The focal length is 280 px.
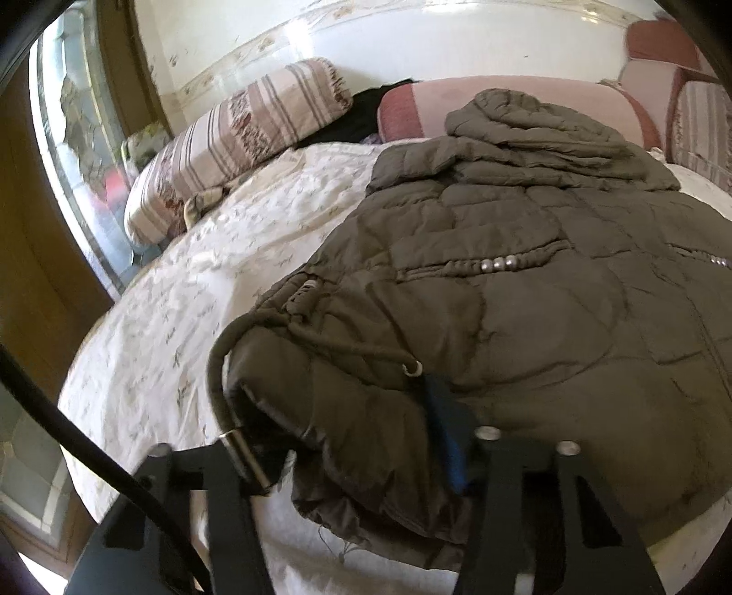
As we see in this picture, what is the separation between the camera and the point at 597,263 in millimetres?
139

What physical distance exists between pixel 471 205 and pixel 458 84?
21.29 inches

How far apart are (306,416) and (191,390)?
0.144 m

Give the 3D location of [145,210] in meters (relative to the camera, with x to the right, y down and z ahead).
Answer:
(-0.644, -0.282, 0.613)

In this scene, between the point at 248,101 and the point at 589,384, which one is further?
the point at 248,101

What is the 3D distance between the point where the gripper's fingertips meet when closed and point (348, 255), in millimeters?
107

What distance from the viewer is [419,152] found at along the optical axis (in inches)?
12.58

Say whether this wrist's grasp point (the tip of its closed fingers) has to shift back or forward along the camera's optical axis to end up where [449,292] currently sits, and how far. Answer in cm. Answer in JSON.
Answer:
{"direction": "forward", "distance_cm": 2.6}

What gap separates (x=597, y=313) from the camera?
0.113 metres

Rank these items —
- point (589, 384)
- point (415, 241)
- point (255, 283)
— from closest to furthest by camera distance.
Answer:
point (589, 384) → point (415, 241) → point (255, 283)

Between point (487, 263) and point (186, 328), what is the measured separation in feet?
0.904

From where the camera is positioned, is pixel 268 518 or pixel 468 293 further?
pixel 468 293

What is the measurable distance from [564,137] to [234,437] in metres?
0.409

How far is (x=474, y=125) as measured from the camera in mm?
300

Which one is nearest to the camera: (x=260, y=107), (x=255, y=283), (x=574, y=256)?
(x=574, y=256)

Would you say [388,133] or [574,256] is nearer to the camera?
[574,256]

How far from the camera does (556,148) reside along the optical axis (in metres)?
0.234

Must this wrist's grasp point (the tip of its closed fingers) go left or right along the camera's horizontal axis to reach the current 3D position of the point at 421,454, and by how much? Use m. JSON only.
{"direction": "right", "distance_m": 0.020}

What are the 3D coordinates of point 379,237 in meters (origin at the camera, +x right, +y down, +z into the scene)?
(0.012, -0.055, 0.221)

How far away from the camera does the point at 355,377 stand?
0.344 ft

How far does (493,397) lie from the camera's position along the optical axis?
10.8 centimetres

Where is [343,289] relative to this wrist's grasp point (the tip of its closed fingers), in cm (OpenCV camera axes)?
(-1.2, -4.5, 2.9)

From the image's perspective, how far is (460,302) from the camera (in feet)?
0.492

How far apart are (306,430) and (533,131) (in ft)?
1.237

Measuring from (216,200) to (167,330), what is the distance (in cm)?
51.5

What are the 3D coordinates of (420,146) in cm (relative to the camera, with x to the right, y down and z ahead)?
(7.6, -21.4, 33.2)

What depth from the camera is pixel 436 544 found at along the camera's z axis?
77mm
